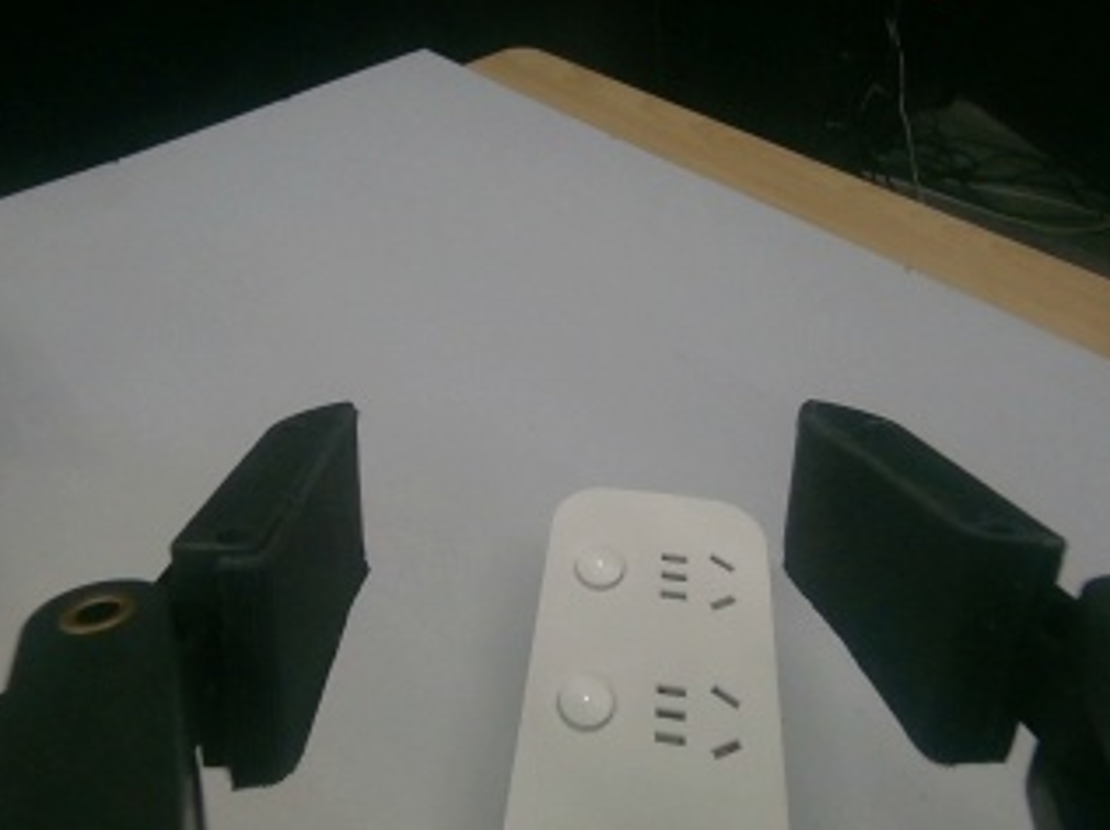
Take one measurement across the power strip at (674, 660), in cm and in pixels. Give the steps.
True size ≈ 6.5 cm
Endpoints: (530, 660), (772, 660)
Apparent size = 772 − 530 = 242 px
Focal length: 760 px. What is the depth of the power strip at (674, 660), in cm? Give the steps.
Depth = focal length × true size ÷ apparent size = 760 × 6.5 ÷ 242 = 20.4 cm
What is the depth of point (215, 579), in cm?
6.7
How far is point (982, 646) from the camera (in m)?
0.070
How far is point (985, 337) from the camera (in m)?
0.340
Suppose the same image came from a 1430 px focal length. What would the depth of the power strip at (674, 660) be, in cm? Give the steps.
Depth = focal length × true size ÷ apparent size = 1430 × 6.5 ÷ 242 = 38.4 cm
